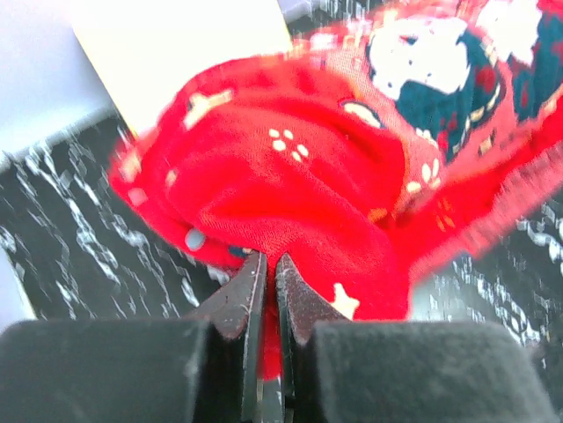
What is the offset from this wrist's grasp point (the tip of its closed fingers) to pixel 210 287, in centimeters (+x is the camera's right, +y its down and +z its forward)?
(-9.5, 9.1, 36.7)

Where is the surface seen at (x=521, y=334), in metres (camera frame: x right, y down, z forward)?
(0.368, 0.180, 0.509)

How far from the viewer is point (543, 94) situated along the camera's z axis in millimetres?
349

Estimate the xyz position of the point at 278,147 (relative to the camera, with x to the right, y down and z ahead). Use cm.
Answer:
(0.2, -3.4, 17.5)

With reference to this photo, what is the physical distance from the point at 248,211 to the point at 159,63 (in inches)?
17.77

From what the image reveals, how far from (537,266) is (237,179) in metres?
0.581

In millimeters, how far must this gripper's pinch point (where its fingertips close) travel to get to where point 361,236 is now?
49

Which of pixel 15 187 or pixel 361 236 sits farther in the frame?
pixel 15 187

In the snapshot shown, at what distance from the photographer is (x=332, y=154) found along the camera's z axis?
197 millimetres

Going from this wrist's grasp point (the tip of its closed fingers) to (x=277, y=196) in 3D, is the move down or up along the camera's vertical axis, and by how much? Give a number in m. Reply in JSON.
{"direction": "up", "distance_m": 0.027}

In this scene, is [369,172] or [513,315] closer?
[369,172]

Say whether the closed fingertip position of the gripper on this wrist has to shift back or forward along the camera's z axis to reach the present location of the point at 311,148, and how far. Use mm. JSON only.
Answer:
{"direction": "forward", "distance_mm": 39}

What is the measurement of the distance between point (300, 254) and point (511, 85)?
30.6cm

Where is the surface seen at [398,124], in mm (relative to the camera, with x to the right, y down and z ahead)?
(86, -62, 240)

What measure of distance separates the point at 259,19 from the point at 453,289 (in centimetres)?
52.0

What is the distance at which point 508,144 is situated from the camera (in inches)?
14.17

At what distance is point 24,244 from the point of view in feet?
1.712

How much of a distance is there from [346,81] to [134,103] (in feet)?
1.270

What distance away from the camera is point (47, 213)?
1.759ft

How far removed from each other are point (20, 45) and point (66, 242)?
11.06 inches

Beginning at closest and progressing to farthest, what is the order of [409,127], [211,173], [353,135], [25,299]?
[211,173], [353,135], [409,127], [25,299]

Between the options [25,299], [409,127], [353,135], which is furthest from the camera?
[25,299]

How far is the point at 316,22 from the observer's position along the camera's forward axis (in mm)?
655

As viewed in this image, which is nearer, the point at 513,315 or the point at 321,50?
the point at 321,50

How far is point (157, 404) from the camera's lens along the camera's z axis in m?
0.029

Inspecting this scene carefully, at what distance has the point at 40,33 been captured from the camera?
1.520 ft

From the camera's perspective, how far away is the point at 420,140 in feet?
0.814
